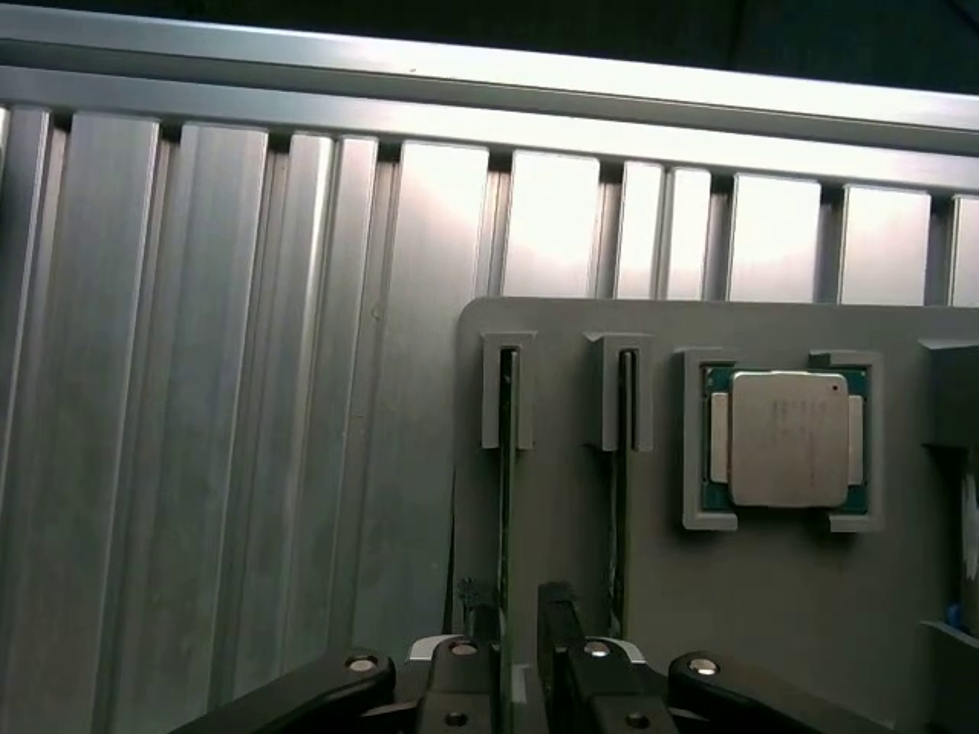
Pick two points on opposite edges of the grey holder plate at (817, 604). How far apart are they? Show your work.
Real size ~ 17.1 cm
Opposite edges: (455, 511), (957, 522)
Size in pixels = sqrt((957 - 455)**2 + (522 - 511)**2) = 502 px
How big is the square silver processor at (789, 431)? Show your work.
Real size ~ 4.3 cm
Opposite edges: (789, 372), (789, 506)
Size in pixels = 506 - 372 = 134 px
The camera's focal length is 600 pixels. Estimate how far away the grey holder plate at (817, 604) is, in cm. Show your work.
Distance from the camera = focal length * real size / size in pixels = 600 * 17.1 / 502 = 20.4 cm
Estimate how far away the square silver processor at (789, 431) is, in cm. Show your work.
Distance from the camera = focal length * real size / size in pixels = 600 * 4.3 / 134 = 19.3 cm
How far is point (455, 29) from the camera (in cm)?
109.6
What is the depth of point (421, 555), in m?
0.210
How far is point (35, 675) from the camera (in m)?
0.210
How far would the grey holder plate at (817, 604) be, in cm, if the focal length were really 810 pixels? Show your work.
Distance from the camera = focal length * real size / size in pixels = 810 * 17.1 / 502 = 27.6 cm
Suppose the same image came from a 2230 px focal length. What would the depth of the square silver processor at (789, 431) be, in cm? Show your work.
Distance from the camera = focal length * real size / size in pixels = 2230 * 4.3 / 134 = 71.6 cm
